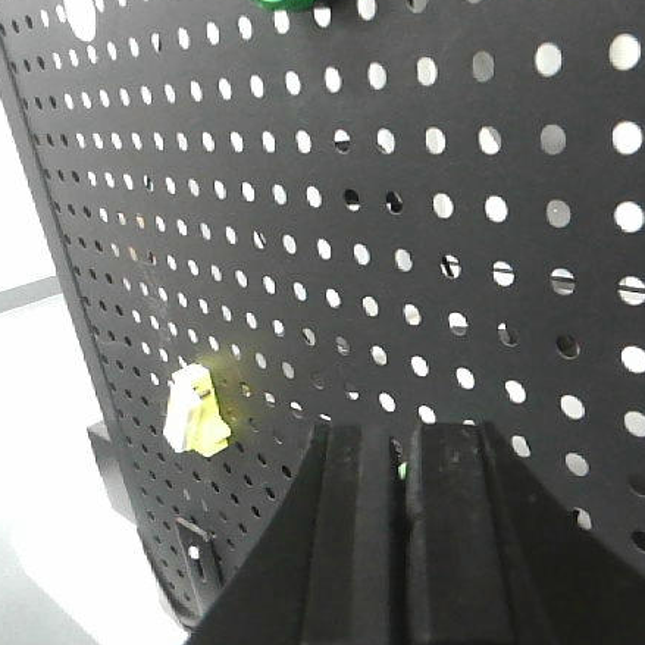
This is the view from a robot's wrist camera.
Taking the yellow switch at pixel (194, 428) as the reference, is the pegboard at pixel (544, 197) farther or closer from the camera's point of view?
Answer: Closer
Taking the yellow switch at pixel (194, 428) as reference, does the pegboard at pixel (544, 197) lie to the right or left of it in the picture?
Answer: Right
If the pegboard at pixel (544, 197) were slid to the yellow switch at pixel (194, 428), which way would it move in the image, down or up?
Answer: Down
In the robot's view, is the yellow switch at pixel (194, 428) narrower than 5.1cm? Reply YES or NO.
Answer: YES
